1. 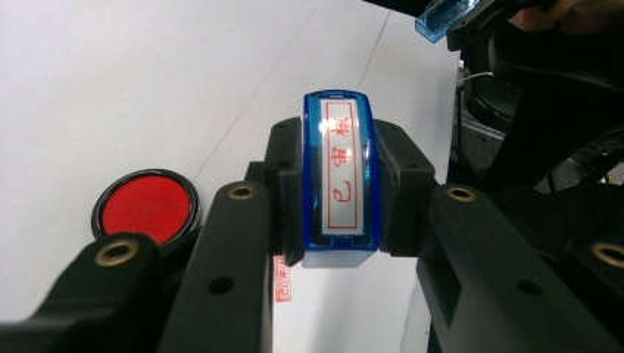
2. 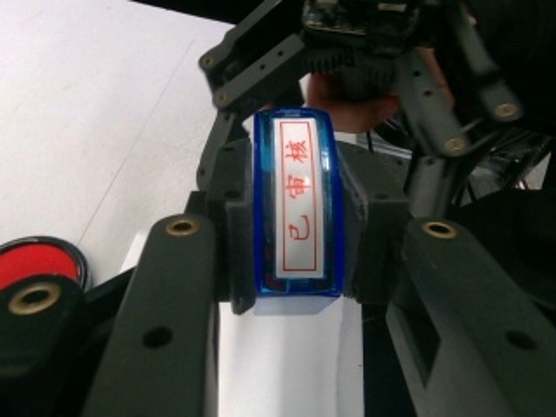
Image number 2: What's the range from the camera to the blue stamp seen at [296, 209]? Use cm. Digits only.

9.9

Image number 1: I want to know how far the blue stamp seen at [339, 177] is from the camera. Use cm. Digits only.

9.5

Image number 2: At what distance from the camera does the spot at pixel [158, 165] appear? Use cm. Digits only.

30.8

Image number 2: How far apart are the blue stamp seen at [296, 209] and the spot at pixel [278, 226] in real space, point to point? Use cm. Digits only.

0.6

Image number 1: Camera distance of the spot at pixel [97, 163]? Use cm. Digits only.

24.5

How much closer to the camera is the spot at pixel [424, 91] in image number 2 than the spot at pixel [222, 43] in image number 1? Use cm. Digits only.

20.1

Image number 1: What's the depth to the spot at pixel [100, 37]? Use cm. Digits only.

32.8

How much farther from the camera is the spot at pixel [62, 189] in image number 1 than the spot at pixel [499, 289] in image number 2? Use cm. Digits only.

16.6

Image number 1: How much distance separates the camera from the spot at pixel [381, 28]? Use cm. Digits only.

41.6

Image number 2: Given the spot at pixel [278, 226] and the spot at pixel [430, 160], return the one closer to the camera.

spot at pixel [278, 226]

